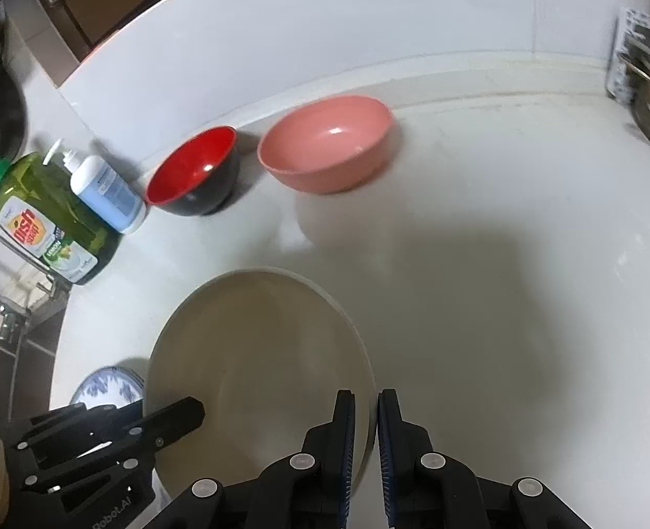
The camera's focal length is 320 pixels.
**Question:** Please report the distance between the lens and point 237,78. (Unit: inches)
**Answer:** about 13 in

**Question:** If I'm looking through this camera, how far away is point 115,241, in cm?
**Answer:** about 41 cm

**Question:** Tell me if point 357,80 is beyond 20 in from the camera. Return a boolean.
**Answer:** false

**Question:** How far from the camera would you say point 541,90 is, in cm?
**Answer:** about 31 cm

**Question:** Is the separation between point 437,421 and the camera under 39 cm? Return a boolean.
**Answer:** true

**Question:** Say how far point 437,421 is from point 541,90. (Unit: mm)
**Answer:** about 422 mm

